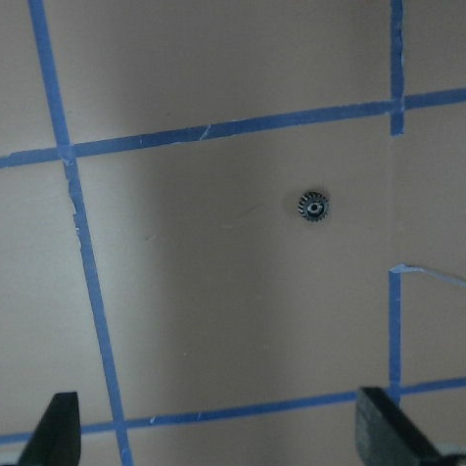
With the gripper opened to 1 cm, will the gear fit between the fingers?
Answer:
No
